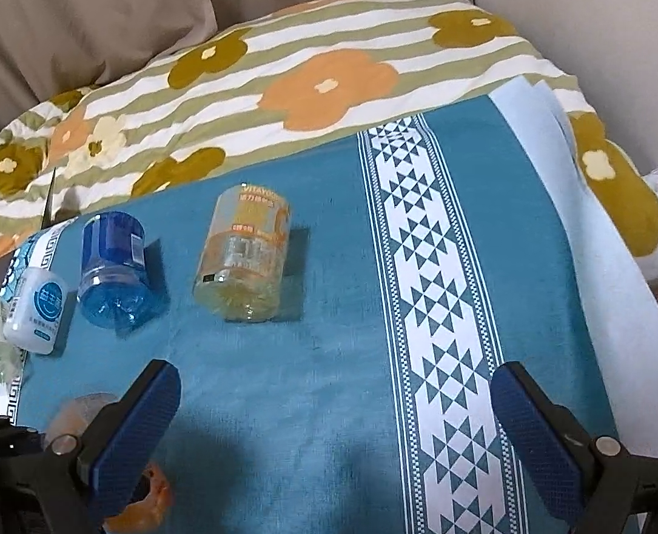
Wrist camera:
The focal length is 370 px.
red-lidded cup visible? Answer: no
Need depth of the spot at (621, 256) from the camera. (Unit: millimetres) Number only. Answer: 158
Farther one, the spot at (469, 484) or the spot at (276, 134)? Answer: spot at (276, 134)
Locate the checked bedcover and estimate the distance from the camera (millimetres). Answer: can't see any checked bedcover
